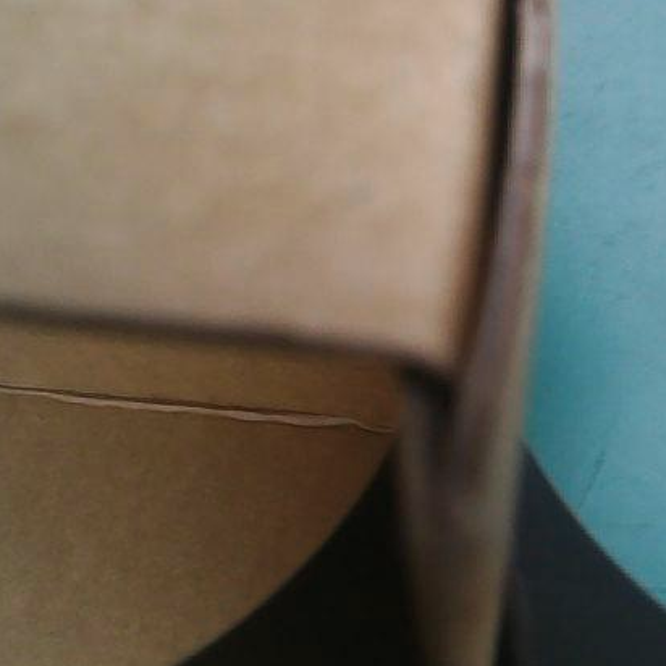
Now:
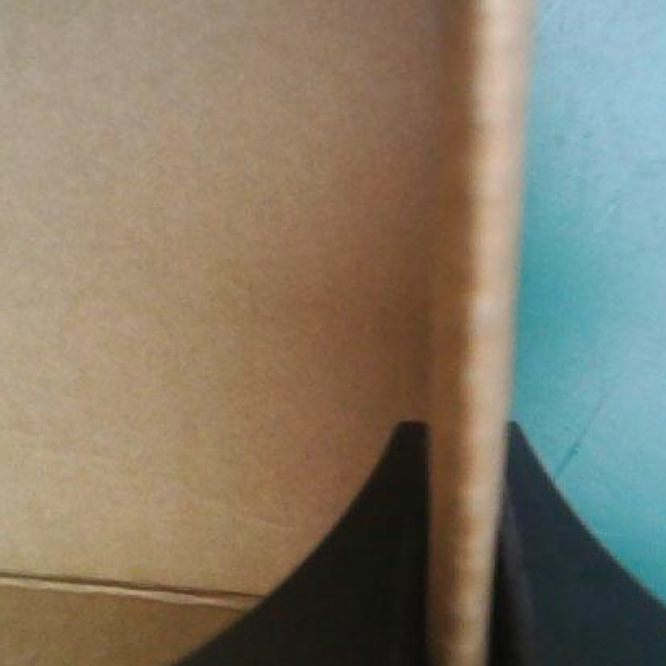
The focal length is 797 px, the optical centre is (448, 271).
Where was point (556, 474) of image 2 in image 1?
[591, 485]
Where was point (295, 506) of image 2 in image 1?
hidden
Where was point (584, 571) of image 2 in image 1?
on the gripper
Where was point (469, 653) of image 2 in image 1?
moved
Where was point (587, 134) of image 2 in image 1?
[565, 224]
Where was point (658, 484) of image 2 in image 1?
out of view
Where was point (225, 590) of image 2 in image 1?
hidden
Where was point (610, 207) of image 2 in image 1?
[592, 272]
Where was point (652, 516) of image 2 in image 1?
out of view
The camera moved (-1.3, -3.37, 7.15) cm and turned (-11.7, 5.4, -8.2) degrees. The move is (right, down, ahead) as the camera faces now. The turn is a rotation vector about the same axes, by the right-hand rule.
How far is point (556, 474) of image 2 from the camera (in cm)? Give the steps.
Match in image 1: (591, 485)
Lens distortion: small
Without the rotation = (591, 485) rotated by (11.7, -5.4, 8.2) degrees = (492, 328)
Shift in y = 328 - 474 = -146 px
Pixels from centre = 328 - 271 = 57 px
Depth = (focal length × move down - pixels from centre × move ahead) / shift = (797 × (-3.37) - 57 × 7.15) / (-146) = (-2685.89 - 407.55) / (-146) = -3093.44 / (-146) = 21.2 cm
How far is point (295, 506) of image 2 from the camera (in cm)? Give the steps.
Match in image 1: hidden, so can't triangulate
Depth by eye ≈ 19.8 cm
